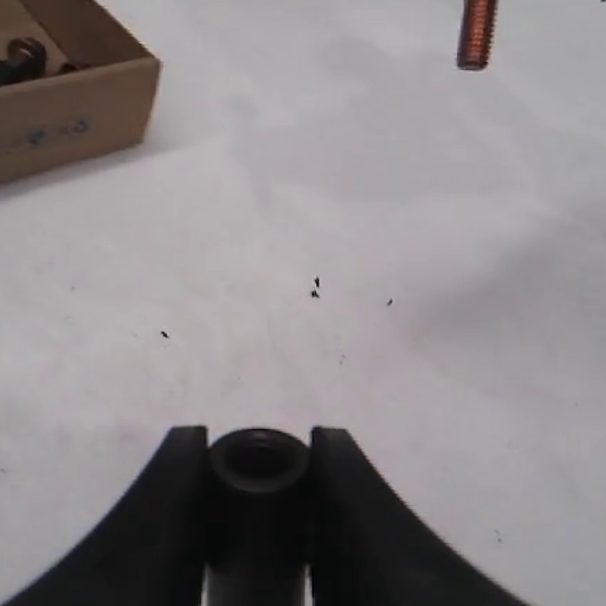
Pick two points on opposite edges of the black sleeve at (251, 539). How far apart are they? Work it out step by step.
Actual size: about 1.5 cm
Endpoints: (210, 538), (308, 541)
Size in pixels = sqrt((308 - 210)^2 + (541 - 538)^2) = 98 px
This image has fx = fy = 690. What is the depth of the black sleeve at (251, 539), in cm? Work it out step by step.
Depth = focal length * actual size / size in pixels = 690 * 1.5 / 98 = 10.6 cm
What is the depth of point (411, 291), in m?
0.36
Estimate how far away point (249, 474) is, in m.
0.11
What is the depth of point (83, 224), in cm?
32.5
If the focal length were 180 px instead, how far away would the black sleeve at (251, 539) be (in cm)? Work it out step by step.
Depth = focal length * actual size / size in pixels = 180 * 1.5 / 98 = 2.8 cm
